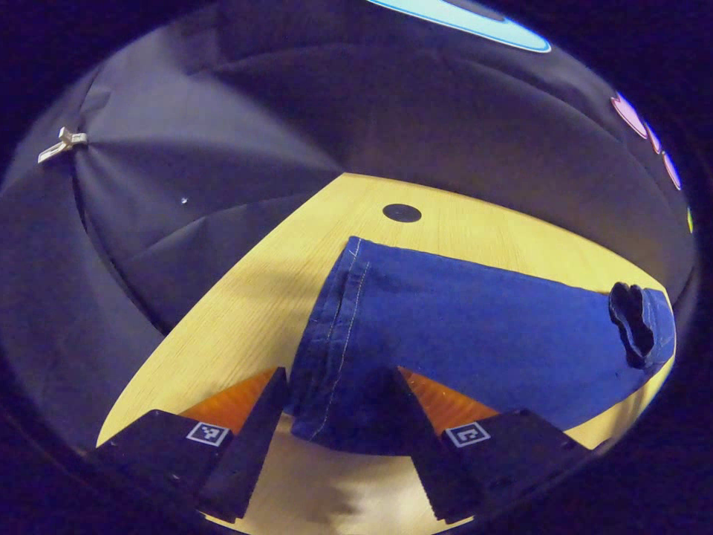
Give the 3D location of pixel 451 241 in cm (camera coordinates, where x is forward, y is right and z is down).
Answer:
(29.6, 12.7, -3.9)

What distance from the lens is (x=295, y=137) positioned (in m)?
0.348

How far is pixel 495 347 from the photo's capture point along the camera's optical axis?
0.172m

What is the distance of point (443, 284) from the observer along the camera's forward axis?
22.3cm

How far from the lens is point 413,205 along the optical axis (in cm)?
35.8

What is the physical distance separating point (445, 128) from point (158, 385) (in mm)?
487

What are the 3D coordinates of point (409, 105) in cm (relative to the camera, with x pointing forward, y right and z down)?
(26.4, 8.2, -26.8)

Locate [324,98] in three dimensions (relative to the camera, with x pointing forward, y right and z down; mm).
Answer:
(280, -44, -301)

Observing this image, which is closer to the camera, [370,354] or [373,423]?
[373,423]

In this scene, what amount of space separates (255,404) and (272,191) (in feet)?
1.339

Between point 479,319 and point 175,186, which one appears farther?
point 175,186

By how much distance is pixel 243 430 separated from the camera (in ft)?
0.210

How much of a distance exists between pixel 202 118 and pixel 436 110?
0.367 metres

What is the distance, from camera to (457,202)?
382 millimetres

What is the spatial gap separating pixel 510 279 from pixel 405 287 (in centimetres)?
13.2

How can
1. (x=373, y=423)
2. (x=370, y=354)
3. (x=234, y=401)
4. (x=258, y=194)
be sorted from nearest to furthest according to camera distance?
(x=234, y=401), (x=373, y=423), (x=370, y=354), (x=258, y=194)

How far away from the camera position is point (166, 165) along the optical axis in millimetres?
264

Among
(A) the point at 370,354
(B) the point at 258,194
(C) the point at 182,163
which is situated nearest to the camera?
(A) the point at 370,354

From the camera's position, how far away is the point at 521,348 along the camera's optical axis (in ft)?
0.557

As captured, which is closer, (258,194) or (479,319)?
(479,319)

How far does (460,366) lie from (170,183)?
0.487m

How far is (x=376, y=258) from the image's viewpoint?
244 mm

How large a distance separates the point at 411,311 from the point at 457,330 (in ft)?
0.149
